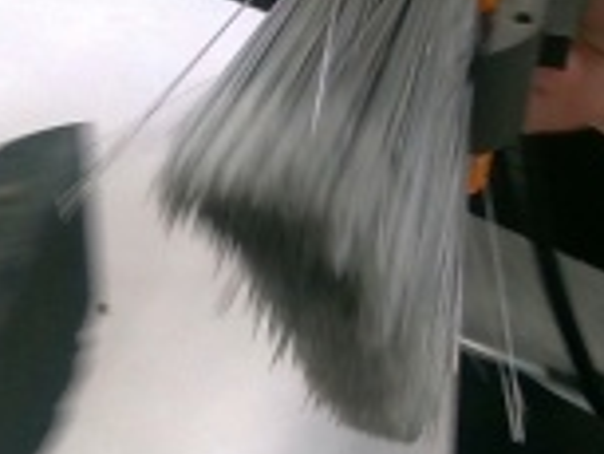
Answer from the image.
In camera coordinates, the grey bristles seen at (349, 191) have a depth of 0.076 m.
The distance separating the point at (215, 380) and the grey bristles seen at (349, 191) is roughly 0.228 m.
The point at (290, 124) is at a depth of 0.076 m.
Straight-line distance, the point at (132, 151) to the point at (163, 17): 0.158 m.
The depth at the point at (479, 112) is 0.135 m.
In this photo, of the point at (132, 151) and the point at (215, 380), the more distant one is the point at (132, 151).
The estimated depth of the point at (163, 17) from the camera is 0.513 m.
The distance from the camera to the point at (234, 400) is 0.290 m.
